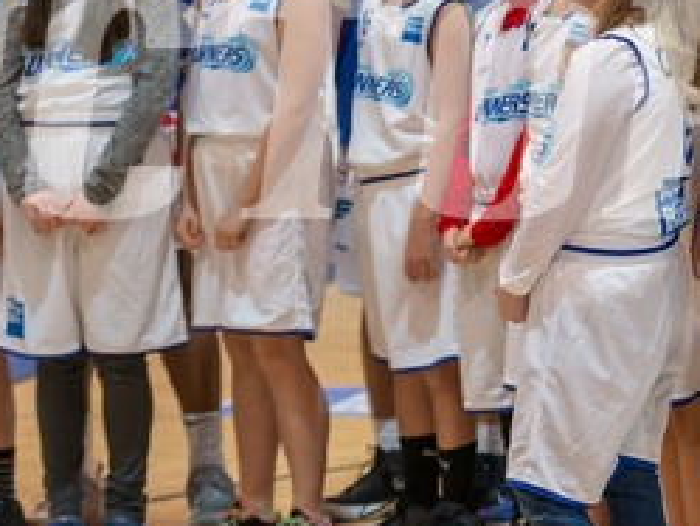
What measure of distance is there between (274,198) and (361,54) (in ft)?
1.42

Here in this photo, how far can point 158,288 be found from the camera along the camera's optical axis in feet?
19.6

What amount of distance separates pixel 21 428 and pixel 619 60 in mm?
4193

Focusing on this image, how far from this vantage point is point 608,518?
446cm

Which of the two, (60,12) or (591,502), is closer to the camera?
(591,502)

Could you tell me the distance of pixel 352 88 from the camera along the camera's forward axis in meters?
6.35

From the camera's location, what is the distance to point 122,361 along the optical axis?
5.99 metres

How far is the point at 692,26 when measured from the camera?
14.8ft

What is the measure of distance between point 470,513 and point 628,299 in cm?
162

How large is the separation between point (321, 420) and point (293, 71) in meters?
0.88

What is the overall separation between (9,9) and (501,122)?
4.88 feet

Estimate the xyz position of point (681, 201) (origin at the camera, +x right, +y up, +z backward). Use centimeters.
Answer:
(63, 12, -445)

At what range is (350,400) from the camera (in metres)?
8.68

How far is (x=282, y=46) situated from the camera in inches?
230

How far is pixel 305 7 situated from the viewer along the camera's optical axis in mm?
5814

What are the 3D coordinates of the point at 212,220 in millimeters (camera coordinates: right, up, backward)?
(-343, 106, -5925)

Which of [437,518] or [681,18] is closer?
[681,18]

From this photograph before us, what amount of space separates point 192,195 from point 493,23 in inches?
38.7

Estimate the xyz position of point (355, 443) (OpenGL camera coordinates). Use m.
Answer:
(0.02, -0.58, -7.72)

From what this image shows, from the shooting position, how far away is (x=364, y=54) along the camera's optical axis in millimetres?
5913

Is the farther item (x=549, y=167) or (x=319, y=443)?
(x=319, y=443)
